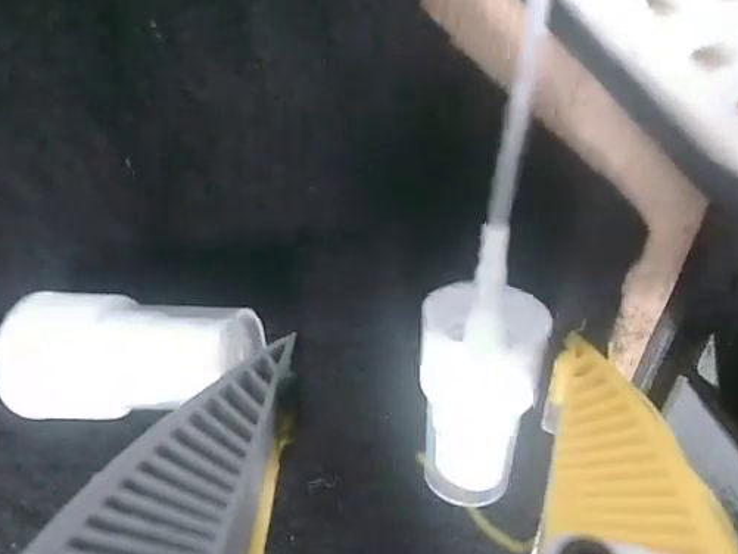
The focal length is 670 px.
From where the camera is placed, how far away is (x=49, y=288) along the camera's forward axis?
141mm

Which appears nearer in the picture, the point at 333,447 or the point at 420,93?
the point at 420,93

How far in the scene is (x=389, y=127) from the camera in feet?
0.416

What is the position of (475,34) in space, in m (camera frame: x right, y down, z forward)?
(0.019, -0.043, 0.119)

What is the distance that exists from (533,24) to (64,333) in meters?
0.101

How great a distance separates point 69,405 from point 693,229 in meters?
0.128

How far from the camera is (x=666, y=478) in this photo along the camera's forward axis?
92 millimetres

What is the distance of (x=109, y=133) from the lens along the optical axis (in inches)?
5.03

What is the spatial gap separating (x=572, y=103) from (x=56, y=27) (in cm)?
9.7

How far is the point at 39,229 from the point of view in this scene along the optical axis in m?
0.135

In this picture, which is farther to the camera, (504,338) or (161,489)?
(504,338)

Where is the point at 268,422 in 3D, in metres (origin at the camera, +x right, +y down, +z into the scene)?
(-0.017, 0.024, 0.111)

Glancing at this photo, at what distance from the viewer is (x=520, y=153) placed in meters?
0.132

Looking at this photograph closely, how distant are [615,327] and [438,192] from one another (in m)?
0.053

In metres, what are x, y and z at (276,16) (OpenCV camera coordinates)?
(-0.017, -0.046, 0.119)

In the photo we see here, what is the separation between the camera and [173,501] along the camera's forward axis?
0.091 m

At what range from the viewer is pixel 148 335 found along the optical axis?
121 millimetres

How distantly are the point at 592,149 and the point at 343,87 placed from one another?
5.0 centimetres

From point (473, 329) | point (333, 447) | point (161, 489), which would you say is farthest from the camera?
point (333, 447)

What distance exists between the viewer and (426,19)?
0.119m

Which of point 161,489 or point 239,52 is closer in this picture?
point 161,489

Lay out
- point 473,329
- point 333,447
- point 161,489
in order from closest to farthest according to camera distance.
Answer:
1. point 161,489
2. point 473,329
3. point 333,447

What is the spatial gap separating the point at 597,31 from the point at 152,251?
0.313ft
